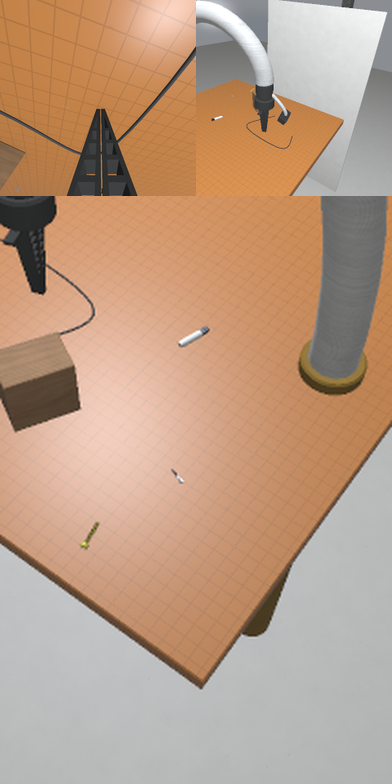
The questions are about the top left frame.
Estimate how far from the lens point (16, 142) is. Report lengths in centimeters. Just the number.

15.4

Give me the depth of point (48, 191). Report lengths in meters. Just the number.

0.277

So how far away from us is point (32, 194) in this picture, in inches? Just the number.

11.7

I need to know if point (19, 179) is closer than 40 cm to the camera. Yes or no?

yes

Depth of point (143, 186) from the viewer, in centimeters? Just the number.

22.3

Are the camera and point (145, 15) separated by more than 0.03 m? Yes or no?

yes

